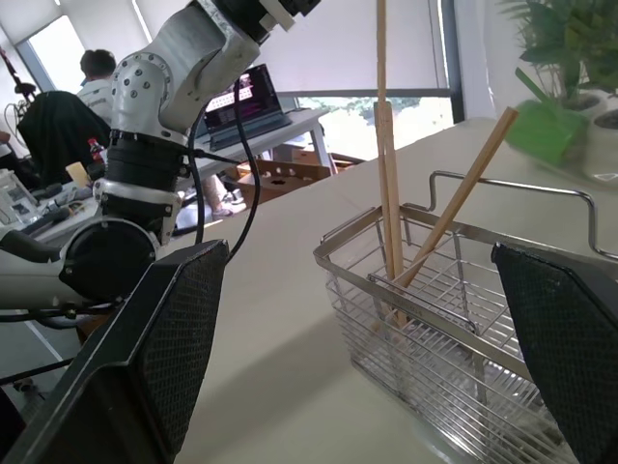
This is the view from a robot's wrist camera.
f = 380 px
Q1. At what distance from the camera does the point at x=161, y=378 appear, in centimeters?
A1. It's 6.3 centimeters away.

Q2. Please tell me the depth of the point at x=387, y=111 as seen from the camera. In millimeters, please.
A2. 292 millimeters or so.

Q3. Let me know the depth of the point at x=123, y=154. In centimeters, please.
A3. It's about 30.1 centimeters away.

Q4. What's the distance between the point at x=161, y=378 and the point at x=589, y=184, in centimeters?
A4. Close to 60.7 centimeters.

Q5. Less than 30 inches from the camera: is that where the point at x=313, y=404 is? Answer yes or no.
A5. yes

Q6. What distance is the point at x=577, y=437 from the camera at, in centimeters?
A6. Roughly 7.1 centimeters from the viewpoint.

